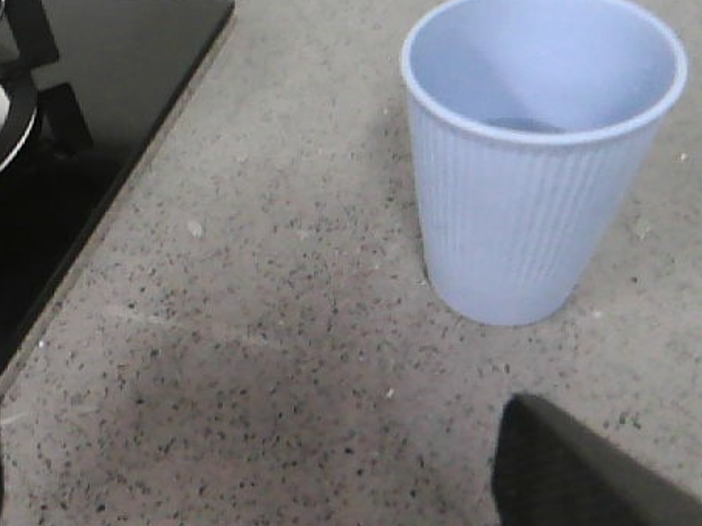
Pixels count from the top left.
Question for the scene: gripper goes 40 cm ahead in its facing direction — is the ribbed light-blue cup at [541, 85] still beyond it? (yes/no)

No.

From the wrist camera's point of view, how high or low is the ribbed light-blue cup relative to the gripper's aim? Reply in plain English.

A correction of 2.8 cm up.

Where does the ribbed light-blue cup sit, left or right, with respect to the gripper? Reply in plain English.

right

